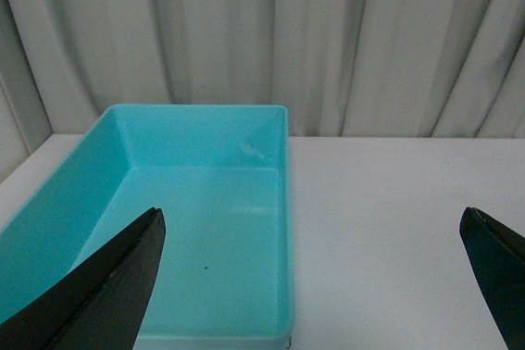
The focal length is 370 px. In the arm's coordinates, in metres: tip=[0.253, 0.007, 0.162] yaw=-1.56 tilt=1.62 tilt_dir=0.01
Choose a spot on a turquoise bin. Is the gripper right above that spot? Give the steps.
Turquoise bin: at (195, 108)
Spot straight below the gripper: below the image
Gap right in the image ≈ -0.111 m
Gap up in the image ≈ 0.385 m
Image right, in the arm's axes = (cos(yaw), sin(yaw)) = (cos(-1.56), sin(-1.56)) = (0.011, -1.000)
Image up, in the arm's axes = (-sin(yaw), cos(yaw)) = (1.000, 0.011)
Move = gap right × image right + gap up × image up = -0.111 × (0.011, -1.000) + 0.385 × (1.000, 0.011) = (0.384, 0.115) m
New position = tip + move = (0.253, 0.007) + (0.384, 0.115) = (0.637, 0.122) m
Distance to move = √(0.384² + 0.115²) = 0.401 m
Lined up (within 0.02 m)? 0.401 ≥ 0.02, so no
